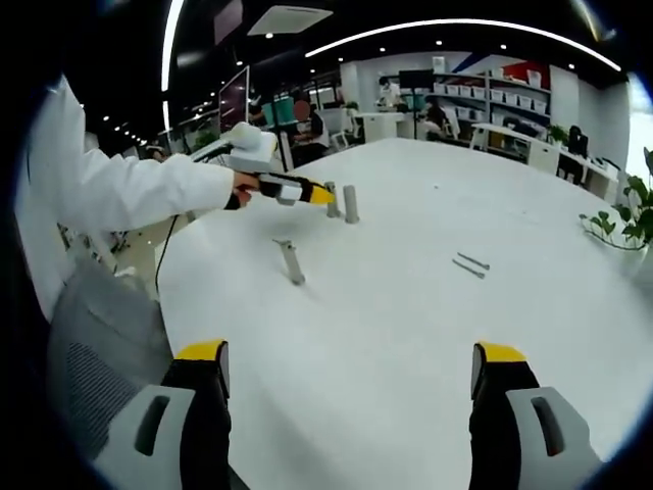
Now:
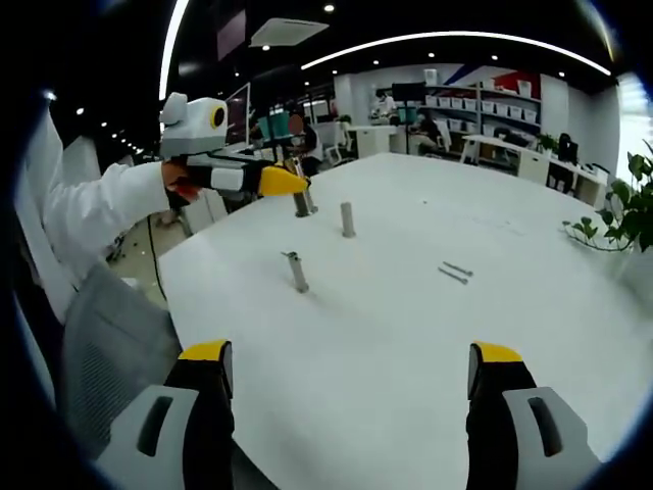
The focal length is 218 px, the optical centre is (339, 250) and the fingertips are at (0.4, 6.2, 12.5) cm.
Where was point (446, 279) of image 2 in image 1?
[460, 272]
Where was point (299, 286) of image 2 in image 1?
[294, 278]
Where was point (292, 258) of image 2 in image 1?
[285, 247]
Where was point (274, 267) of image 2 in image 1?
[269, 256]
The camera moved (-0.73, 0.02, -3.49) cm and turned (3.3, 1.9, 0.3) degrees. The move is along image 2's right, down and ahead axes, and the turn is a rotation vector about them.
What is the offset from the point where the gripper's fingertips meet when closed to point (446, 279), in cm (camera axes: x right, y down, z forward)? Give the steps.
Match in image 1: (460, 272)
Lens distortion: too large to triangulate
Depth by eye ≈ 29.3 cm
Right of the camera ≈ 15.8 cm
Down from the camera ≈ 4.3 cm
Offset = (right, down, depth) − fingertips = (15.8, 4.3, 29.3) − (0.4, 6.2, 12.5) = (15.4, -1.9, 16.8) cm
Between the fingers? no
